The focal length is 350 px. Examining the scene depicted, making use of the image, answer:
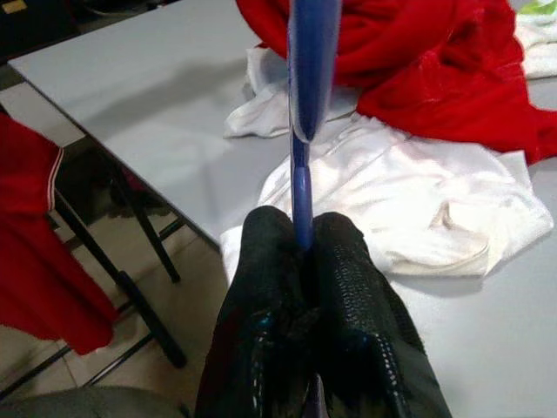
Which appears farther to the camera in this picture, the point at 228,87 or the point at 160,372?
the point at 160,372

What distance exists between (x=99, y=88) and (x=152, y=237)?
20.12 inches

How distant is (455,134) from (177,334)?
2.923ft

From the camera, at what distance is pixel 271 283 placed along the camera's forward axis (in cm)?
6.3

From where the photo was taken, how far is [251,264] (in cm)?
6.9

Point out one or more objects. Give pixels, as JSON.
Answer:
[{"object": "blue hanger", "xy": [306, 96]}]

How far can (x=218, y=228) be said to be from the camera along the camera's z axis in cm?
27.3

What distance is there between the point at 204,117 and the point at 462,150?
0.259 meters

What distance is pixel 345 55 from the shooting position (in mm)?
274

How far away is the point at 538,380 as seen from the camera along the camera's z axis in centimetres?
17.0

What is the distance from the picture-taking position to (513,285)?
0.205 metres

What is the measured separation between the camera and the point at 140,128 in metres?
0.399

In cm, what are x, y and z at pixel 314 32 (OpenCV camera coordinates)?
(0.6, -2.8, 5.8)

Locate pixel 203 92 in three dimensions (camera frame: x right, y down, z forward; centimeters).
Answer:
(-9.5, -13.9, 43.5)

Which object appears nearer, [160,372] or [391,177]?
[391,177]

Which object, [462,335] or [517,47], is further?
[517,47]

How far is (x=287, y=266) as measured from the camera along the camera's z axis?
7.0cm

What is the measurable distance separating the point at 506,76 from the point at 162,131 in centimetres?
32.6
